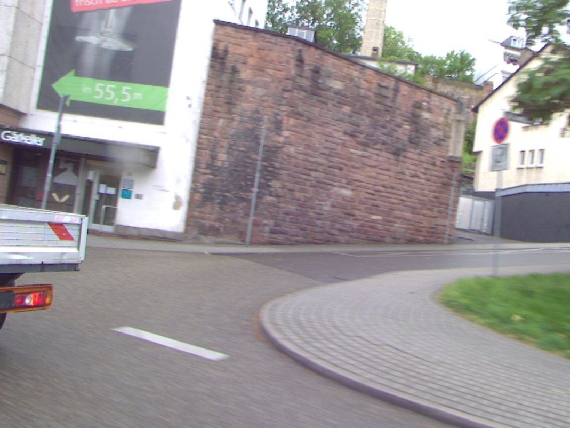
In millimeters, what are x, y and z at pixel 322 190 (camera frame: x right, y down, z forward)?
(1425, -837, 19256)

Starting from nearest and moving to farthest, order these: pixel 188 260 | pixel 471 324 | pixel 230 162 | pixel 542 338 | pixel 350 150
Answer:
pixel 542 338
pixel 471 324
pixel 188 260
pixel 230 162
pixel 350 150

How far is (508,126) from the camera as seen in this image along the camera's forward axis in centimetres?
1141

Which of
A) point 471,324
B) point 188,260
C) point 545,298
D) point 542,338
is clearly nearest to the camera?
point 542,338

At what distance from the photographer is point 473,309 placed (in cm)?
861

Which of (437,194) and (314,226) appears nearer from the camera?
(314,226)

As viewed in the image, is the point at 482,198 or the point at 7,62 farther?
the point at 482,198

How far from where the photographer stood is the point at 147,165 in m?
18.5

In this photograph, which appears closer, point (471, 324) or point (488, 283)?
point (471, 324)

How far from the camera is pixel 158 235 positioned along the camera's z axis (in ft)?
61.5

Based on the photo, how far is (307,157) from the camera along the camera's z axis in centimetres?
1893

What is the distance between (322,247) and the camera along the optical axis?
61.9 feet

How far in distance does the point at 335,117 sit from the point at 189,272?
1011cm

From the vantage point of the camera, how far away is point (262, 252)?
1692 centimetres

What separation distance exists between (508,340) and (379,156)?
44.2ft

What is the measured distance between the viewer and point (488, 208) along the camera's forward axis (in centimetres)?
3432

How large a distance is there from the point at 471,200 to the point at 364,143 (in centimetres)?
1741

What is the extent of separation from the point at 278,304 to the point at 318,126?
38.5ft

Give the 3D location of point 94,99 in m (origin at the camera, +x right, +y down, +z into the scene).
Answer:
(-6.64, -3.88, 19.47)

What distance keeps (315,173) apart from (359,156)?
2.03 m

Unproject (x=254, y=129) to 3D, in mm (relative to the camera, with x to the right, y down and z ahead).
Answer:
(-1013, -2777, 18414)

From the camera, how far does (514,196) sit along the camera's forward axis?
103 ft

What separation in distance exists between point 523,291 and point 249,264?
650 centimetres
